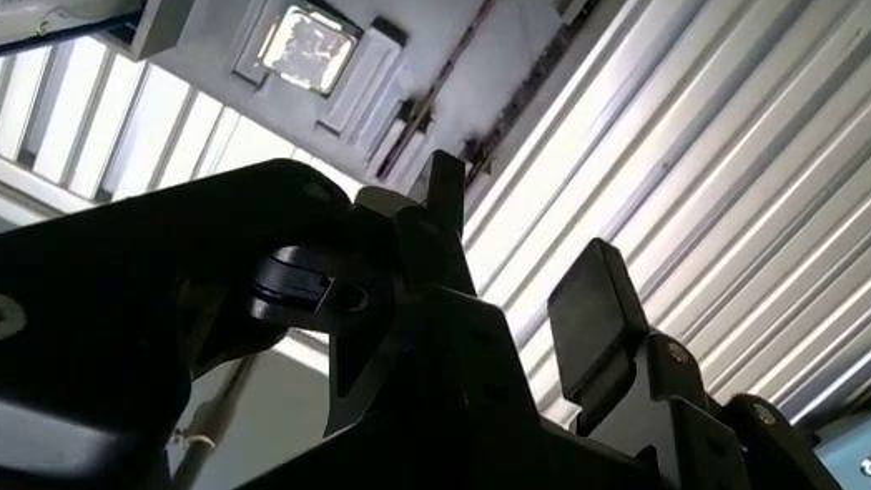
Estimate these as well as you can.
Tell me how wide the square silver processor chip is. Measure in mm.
34 mm
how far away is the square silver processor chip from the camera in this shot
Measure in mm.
293 mm
